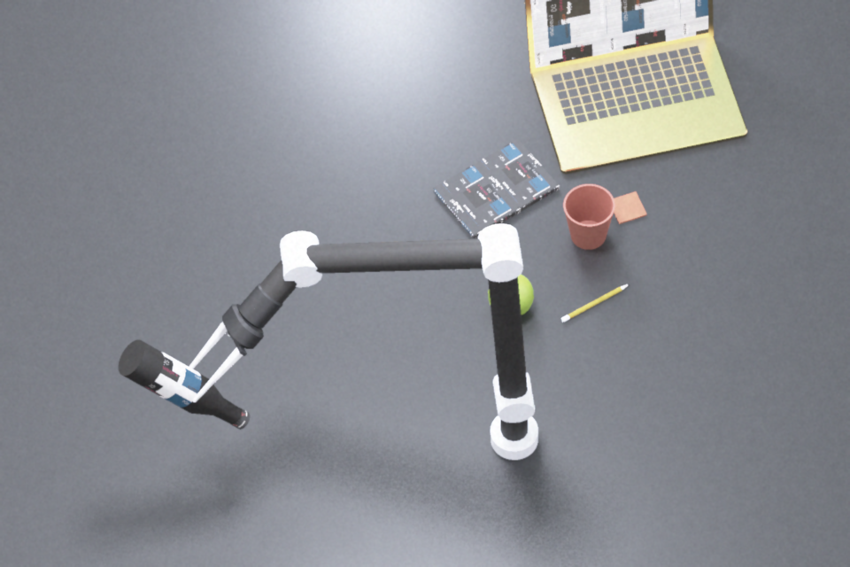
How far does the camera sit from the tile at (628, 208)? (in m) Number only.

5.09

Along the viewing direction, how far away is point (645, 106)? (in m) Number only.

5.20

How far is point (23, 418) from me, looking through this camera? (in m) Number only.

4.91

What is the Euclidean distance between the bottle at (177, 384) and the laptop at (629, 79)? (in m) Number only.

1.11

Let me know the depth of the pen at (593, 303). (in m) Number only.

4.99

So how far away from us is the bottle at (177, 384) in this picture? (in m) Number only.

4.56

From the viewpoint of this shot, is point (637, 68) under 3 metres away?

no

